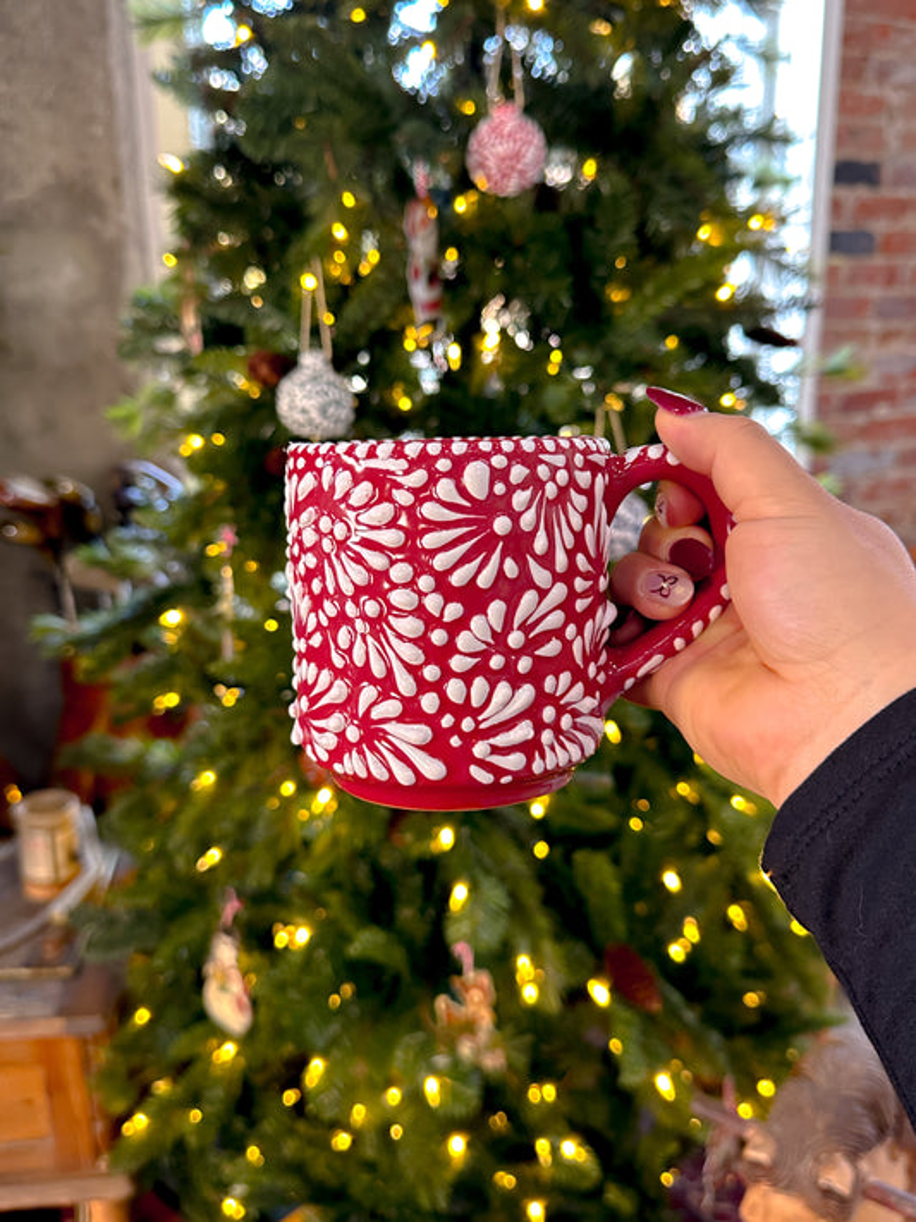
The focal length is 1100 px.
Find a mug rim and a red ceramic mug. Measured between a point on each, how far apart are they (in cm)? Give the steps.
Mug rim: at (461, 440), depth ≈ 28.9 cm
Red ceramic mug: at (466, 609), depth ≈ 29.4 cm
Gap across the image ≈ 4.4 cm
Depth gap = 29.4 - 28.9 = 0.5 cm
Straight-line distance = sqrt(gap across the image^2 + depth gap^2) = sqrt(4.4^2 + 0.5^2) = 4.4 cm
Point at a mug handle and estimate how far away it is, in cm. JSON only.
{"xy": [705, 590], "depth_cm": 33.2}
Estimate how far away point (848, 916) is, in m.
0.29
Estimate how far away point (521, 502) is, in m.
0.29
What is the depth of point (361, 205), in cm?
48.4
